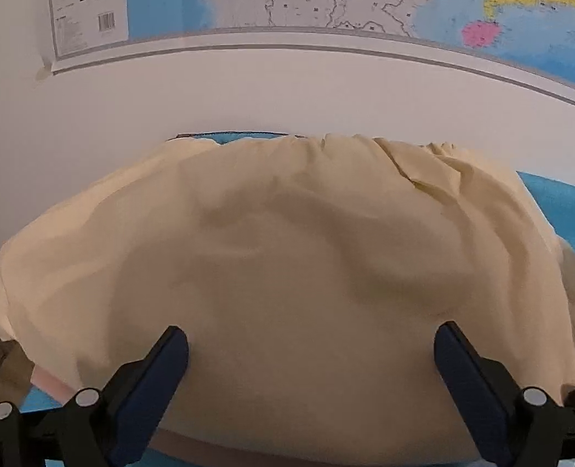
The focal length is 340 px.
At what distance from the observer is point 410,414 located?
0.10m

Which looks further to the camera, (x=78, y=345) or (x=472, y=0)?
(x=472, y=0)

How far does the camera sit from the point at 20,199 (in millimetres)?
512

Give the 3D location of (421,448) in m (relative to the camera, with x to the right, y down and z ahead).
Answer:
(0.045, 0.074, 0.092)

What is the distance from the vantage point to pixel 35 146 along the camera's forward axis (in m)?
0.42

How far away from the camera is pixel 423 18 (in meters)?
0.23

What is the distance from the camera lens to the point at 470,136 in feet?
0.97

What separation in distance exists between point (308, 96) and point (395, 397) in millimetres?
283

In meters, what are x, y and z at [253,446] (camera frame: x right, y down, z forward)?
(-0.013, 0.077, 0.104)

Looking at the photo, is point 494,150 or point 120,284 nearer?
point 120,284

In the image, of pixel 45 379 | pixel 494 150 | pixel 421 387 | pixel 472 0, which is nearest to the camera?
pixel 421 387

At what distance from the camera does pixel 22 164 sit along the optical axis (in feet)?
1.48

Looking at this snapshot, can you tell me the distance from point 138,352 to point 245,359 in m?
0.05

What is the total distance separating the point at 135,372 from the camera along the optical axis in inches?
3.31

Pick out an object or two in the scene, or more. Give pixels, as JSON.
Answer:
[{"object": "large cream garment", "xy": [286, 265]}]

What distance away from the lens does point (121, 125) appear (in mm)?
372

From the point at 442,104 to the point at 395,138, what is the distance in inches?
2.36

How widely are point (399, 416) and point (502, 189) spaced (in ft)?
0.46
